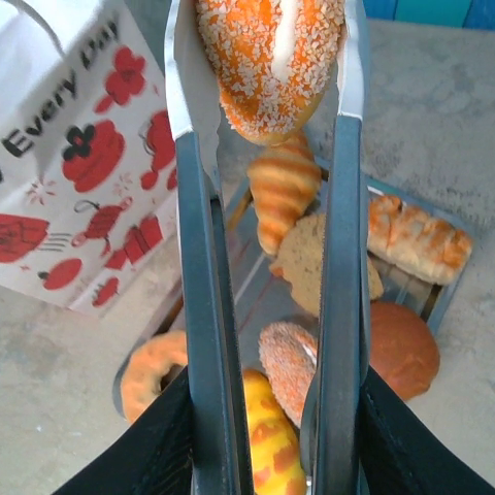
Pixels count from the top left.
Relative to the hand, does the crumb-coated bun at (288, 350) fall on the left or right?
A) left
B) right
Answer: B
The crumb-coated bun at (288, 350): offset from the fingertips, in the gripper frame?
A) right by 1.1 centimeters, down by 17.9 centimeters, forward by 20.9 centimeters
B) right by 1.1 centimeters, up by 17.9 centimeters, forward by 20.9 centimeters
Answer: A
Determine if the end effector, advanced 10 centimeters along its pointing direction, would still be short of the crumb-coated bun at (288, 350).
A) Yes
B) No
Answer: A
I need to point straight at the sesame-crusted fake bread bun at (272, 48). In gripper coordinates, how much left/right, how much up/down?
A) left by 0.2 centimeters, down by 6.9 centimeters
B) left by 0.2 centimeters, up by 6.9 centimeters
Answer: B
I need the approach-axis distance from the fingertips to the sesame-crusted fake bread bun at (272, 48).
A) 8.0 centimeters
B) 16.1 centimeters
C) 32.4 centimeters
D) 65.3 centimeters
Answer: A
